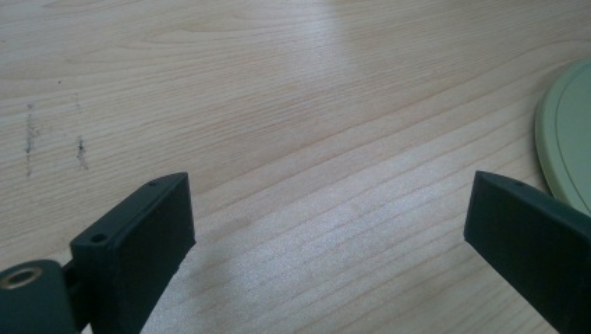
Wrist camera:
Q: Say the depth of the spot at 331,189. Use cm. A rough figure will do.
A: 13 centimeters.
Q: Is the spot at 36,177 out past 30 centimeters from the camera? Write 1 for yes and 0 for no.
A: 0
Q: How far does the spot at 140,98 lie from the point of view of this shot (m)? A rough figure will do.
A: 0.15 meters.
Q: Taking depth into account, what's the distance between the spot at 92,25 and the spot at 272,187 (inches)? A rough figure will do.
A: 6 inches.
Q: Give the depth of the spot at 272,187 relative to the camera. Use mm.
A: 127 millimeters.
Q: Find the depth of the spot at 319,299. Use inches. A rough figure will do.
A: 4 inches.
